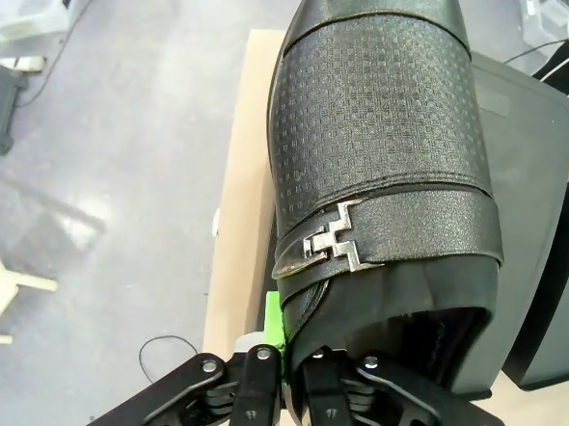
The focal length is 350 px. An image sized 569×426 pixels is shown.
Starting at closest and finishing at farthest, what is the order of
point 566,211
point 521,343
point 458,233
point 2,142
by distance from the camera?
point 458,233 → point 566,211 → point 521,343 → point 2,142

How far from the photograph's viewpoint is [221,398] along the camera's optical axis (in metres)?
0.096

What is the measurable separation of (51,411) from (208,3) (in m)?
1.807

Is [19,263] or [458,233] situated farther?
[19,263]

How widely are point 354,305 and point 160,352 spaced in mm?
1217

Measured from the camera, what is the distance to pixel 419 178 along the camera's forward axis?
0.094 m

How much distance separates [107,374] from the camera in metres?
1.097

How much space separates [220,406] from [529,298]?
0.794ft

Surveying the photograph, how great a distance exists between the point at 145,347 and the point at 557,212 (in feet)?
4.094

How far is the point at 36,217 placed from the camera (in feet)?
3.566

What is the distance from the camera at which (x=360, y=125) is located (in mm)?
101

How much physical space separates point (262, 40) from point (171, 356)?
113.5 centimetres

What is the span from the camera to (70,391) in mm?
1079

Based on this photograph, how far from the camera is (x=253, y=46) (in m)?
0.278

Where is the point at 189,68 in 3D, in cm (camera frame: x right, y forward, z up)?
(-34.3, 116.1, 52.5)

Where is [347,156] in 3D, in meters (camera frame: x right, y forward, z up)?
(0.019, 0.101, 0.017)

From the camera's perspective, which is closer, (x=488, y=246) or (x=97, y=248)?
(x=488, y=246)

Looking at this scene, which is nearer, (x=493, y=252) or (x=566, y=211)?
(x=493, y=252)

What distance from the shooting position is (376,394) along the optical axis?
9.5cm

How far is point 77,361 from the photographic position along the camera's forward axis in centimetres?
108.8

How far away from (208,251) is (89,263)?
451 millimetres

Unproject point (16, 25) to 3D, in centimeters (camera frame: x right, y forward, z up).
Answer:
(-111.0, 97.9, 79.2)

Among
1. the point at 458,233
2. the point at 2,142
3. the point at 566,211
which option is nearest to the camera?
the point at 458,233
